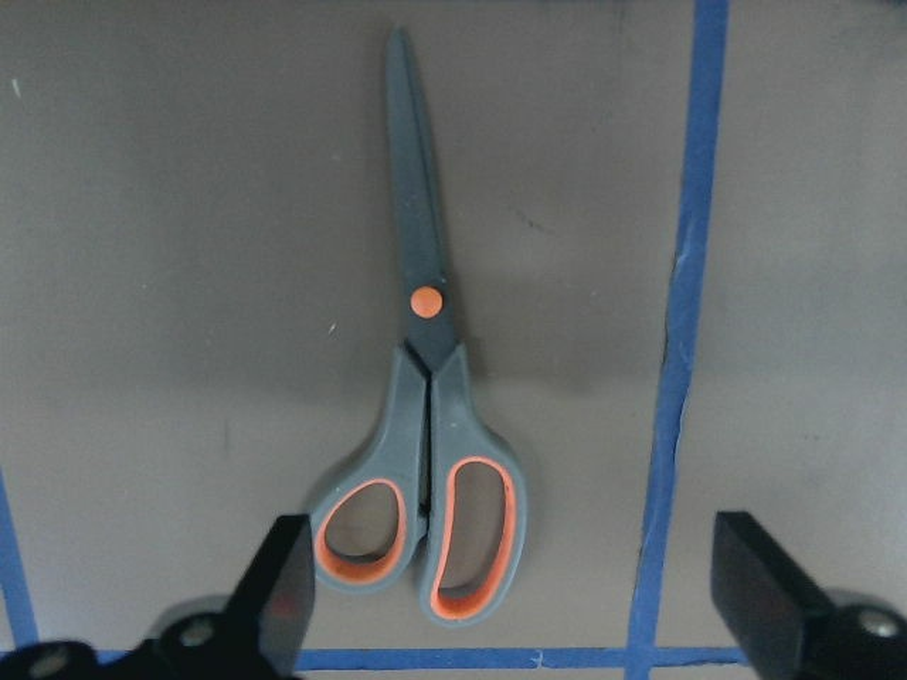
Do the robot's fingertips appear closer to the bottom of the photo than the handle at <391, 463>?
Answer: yes
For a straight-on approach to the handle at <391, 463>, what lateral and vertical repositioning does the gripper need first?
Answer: left: 3.4 centimeters / up: 1.1 centimeters
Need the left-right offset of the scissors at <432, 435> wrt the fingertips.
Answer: left: 2.1 centimeters
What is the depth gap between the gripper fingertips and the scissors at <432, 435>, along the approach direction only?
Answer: about 6.0 centimeters
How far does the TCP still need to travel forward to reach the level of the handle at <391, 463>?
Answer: about 5.9 centimeters
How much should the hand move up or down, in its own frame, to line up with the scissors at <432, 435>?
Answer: up: 2.0 centimeters
